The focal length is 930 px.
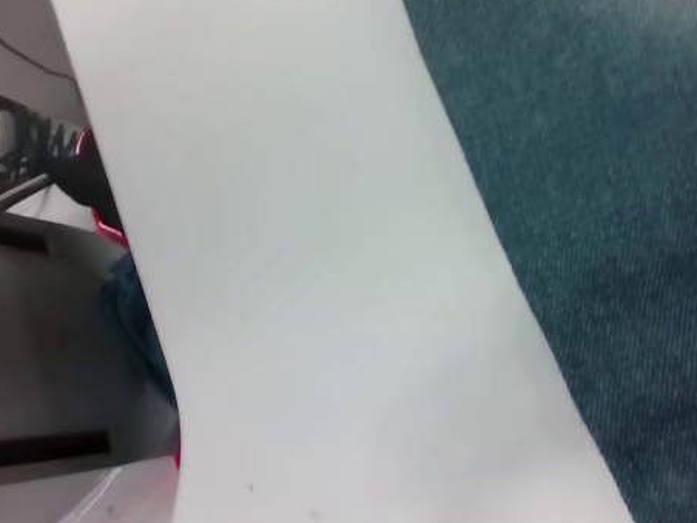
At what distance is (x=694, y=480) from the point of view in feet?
0.63

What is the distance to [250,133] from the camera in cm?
24.3

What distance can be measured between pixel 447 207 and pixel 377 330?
3.4cm

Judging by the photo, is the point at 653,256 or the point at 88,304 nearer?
the point at 653,256

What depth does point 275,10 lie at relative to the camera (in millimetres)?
243

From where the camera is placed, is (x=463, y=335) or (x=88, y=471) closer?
(x=463, y=335)

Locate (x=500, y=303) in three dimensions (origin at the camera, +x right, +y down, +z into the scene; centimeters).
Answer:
(3.5, 1.0, 21.4)

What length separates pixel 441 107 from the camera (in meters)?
0.22

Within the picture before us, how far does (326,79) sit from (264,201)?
35 mm

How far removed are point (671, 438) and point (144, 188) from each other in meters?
0.15

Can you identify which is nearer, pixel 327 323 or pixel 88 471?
pixel 327 323

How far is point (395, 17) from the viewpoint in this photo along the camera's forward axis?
23.0cm

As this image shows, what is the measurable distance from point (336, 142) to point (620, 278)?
78 mm

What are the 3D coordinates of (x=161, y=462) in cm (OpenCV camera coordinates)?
(-12.3, 13.2, 62.6)

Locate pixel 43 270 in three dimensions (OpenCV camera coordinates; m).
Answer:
(-0.189, 0.005, 0.590)

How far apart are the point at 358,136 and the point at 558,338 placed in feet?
0.23

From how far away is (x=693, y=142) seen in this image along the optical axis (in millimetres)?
194

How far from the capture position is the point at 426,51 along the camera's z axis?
0.22 meters

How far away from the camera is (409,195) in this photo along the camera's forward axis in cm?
22.4

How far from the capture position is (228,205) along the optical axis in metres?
0.24

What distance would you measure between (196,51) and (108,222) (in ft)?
1.45
